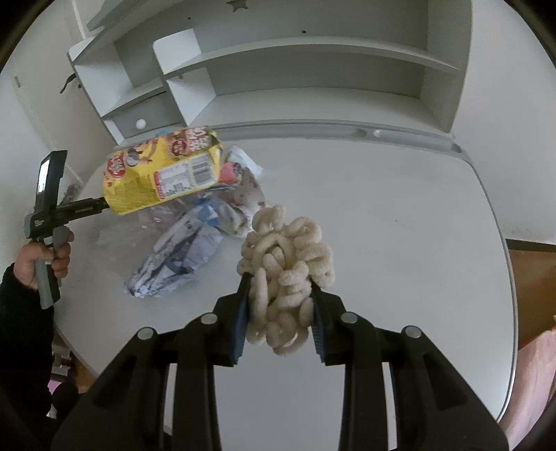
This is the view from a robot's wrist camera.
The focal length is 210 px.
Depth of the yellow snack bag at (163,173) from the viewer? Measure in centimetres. 16.5 cm from the camera.
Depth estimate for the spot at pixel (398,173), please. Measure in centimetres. I'd say 21.6 cm.
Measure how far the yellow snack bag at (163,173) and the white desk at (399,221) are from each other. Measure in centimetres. My estimate is 22.4 cm.
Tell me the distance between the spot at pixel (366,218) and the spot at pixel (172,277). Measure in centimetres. The distance is about 18.6 cm.
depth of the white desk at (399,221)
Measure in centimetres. 18.3 cm from the camera.
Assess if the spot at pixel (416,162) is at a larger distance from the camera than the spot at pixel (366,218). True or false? true
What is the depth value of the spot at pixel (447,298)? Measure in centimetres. 13.5 cm or so.
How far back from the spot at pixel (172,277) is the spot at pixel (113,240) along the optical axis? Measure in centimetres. 6.4 cm, approximately.
